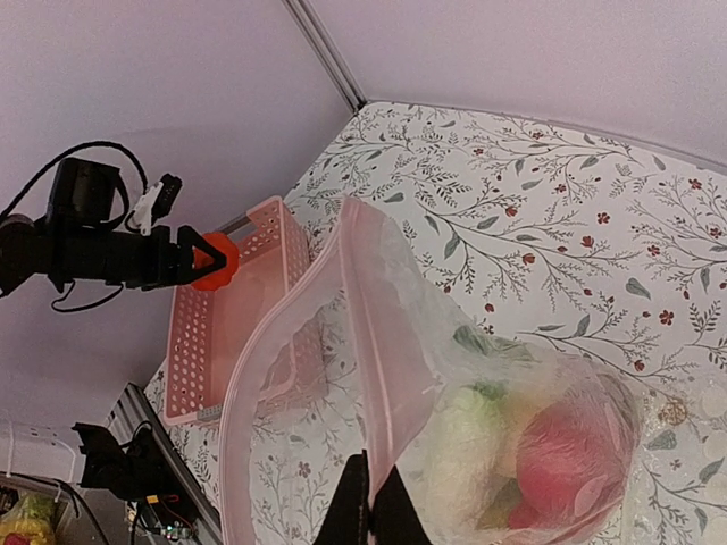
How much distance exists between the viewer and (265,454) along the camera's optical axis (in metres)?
0.421

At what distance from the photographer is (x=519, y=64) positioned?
46.9 cm

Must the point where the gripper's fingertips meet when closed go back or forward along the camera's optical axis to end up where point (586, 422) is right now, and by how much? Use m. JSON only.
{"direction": "forward", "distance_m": 0.189}

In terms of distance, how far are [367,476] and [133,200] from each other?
1.982 ft

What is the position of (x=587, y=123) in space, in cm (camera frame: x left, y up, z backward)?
(-32.4, 21.4, -47.2)

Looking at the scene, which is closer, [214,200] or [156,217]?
[156,217]

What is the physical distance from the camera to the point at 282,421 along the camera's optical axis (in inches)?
17.29

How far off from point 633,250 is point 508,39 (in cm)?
32.4

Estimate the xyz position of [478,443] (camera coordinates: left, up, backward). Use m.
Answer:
(-0.088, -0.134, -0.271)

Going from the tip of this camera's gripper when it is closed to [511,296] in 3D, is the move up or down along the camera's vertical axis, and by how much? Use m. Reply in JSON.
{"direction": "up", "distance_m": 0.023}

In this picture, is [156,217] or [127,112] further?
[127,112]

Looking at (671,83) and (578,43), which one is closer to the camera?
(671,83)

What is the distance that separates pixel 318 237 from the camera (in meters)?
0.583

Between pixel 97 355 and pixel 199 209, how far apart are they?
32.2cm

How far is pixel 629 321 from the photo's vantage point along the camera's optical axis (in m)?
0.327

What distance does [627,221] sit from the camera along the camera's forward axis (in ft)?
1.245

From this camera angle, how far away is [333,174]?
0.652 metres

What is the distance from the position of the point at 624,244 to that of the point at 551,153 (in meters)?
0.174

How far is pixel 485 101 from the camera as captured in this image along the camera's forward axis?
573 millimetres

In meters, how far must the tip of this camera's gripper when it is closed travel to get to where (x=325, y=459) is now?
0.343

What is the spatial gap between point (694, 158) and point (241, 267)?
705mm

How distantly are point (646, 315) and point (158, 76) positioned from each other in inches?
28.37

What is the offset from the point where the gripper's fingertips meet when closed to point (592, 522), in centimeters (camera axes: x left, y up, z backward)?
(-19.7, -16.8, -15.5)

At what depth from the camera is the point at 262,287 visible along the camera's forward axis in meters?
0.575

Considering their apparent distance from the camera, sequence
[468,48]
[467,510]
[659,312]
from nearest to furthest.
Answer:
[467,510], [659,312], [468,48]

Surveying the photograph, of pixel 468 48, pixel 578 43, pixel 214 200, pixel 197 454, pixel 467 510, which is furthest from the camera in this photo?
pixel 214 200

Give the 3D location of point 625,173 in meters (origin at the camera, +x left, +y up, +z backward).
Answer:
(-0.333, 0.125, -0.409)
